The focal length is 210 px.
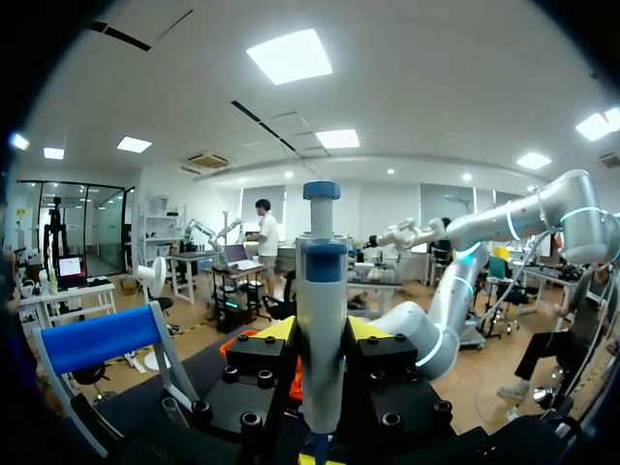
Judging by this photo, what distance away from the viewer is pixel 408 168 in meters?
3.684

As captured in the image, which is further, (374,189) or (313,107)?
(374,189)

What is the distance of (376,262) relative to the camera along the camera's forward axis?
2.535 meters

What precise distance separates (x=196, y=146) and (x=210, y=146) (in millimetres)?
275

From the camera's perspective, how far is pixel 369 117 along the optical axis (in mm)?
2209

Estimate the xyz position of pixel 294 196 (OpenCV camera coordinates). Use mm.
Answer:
(-670, -1242, 5389)

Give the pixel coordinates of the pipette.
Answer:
(322, 301)

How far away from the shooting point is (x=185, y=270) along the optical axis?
3571mm

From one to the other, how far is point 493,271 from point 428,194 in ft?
11.063

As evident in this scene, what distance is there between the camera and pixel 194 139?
98.66 inches

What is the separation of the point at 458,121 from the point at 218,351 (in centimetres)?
309.6

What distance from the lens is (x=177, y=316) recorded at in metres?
2.155

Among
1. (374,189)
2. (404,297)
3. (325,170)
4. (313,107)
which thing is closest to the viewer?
(313,107)

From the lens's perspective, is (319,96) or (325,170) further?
(325,170)

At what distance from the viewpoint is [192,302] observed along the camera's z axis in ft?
8.789

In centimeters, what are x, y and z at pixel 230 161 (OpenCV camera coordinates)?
(-187.3, -169.5, 376.0)

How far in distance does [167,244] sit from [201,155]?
216.8 centimetres

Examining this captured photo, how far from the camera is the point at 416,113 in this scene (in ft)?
6.340
